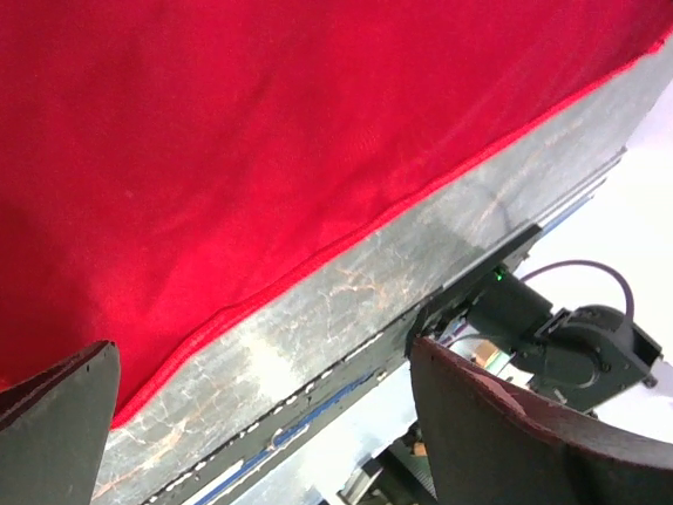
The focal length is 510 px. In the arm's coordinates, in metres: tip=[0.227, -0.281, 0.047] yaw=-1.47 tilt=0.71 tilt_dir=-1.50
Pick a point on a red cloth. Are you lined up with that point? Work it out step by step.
Red cloth: pixel (72, 172)
Spot straight below the gripper: (189, 273)
Error right in the image ≈ -0.025 m
Error up in the image ≈ 0.056 m
Image right, in the arm's axes = (cos(yaw), sin(yaw)) = (cos(-1.47), sin(-1.47)) = (0.101, -0.995)
Image up, in the arm's axes = (-sin(yaw), cos(yaw)) = (0.995, 0.101)
Move = error right × image right + error up × image up = -0.025 × (0.101, -0.995) + 0.056 × (0.995, 0.101) = (0.053, 0.031) m
Goal = tip + move = (0.227, -0.281) + (0.053, 0.031) = (0.280, -0.250) m
Length of the move = √(0.053² + 0.031²) = 0.061 m
Lined up (within 0.02 m)? 0.061 ≥ 0.02, so no
